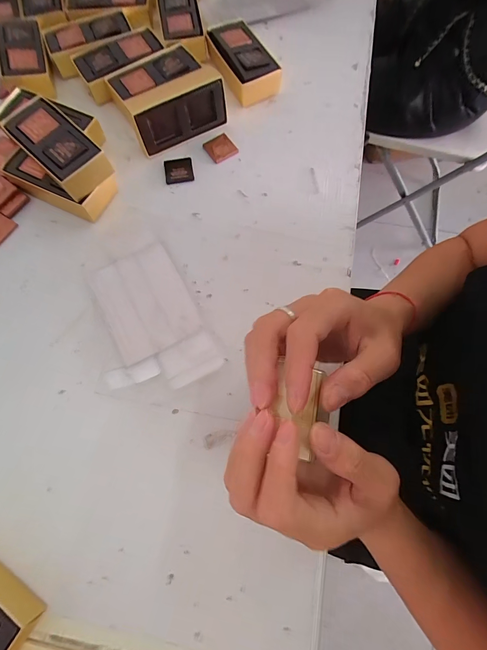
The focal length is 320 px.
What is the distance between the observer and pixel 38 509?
11.13 inches

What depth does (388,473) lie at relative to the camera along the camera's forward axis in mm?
175

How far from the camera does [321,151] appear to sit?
0.408 metres

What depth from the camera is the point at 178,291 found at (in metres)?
0.345

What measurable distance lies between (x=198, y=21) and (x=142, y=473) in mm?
563

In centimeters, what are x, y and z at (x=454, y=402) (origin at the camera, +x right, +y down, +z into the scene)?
(17.6, 6.5, 26.9)

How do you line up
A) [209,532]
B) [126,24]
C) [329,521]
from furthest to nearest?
[126,24]
[209,532]
[329,521]

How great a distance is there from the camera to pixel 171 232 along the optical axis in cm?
36.6

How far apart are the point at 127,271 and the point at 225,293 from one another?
0.109 m

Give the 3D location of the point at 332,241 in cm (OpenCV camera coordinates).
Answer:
(10.0, -9.4, 36.3)

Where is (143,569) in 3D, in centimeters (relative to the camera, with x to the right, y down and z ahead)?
(-8.2, 20.1, 26.6)

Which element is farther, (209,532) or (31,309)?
(31,309)

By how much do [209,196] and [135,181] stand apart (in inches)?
3.73

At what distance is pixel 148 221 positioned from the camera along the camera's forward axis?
367 millimetres

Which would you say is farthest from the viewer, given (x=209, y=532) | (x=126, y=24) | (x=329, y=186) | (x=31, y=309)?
(x=126, y=24)

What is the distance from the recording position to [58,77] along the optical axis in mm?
452

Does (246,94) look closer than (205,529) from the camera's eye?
No

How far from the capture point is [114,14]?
1.472 ft

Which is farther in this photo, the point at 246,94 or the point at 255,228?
the point at 246,94

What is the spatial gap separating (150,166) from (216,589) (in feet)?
1.454

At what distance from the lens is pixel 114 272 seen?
0.347m

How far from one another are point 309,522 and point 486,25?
94.8 centimetres

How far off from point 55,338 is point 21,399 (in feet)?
0.212
